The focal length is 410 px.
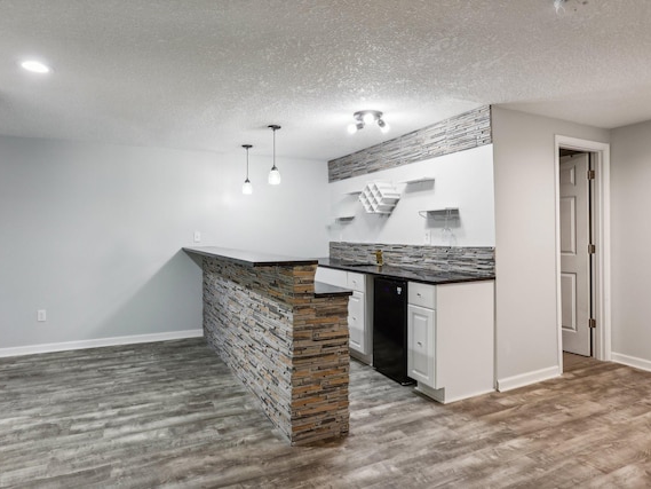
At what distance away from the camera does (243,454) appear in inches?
91.3

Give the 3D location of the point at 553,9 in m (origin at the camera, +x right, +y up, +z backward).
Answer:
(1.05, 1.08, -1.90)

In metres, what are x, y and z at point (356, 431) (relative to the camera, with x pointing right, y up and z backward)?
(0.20, -1.20, -2.61)

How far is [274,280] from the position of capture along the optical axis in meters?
2.66

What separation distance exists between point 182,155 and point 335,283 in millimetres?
2442

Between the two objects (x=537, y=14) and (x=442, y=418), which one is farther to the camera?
(x=442, y=418)

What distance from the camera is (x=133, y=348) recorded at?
174 inches

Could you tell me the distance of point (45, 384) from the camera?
336cm

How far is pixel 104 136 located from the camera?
4.23 m

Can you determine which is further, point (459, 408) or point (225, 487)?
point (459, 408)

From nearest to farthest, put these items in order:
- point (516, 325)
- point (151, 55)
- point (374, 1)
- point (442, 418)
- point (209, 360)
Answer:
point (374, 1)
point (151, 55)
point (442, 418)
point (516, 325)
point (209, 360)

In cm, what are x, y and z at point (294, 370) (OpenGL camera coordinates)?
(-19, -76, -244)

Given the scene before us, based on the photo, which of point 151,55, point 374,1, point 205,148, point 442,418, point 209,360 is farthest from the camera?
point 205,148

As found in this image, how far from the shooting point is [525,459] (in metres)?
2.31

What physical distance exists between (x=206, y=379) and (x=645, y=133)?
4.55 metres

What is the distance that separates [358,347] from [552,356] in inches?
67.4

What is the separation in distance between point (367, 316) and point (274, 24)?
2635 millimetres

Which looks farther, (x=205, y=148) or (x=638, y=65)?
(x=205, y=148)

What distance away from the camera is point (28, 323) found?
4225 mm

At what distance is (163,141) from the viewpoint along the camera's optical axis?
4.45 metres

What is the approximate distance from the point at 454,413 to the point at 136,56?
3.09m

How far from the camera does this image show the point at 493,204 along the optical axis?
331 centimetres

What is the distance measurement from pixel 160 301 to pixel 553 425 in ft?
13.4
